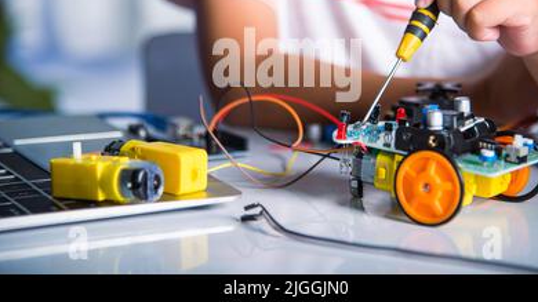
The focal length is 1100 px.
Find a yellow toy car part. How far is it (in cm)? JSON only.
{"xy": [105, 178], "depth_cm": 62.5}
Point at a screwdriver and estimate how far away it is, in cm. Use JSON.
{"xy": [420, 25], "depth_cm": 67.7}
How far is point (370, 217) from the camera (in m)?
0.650
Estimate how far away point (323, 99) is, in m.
0.991
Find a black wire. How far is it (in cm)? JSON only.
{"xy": [385, 247], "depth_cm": 60.2}
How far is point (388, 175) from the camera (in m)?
0.643
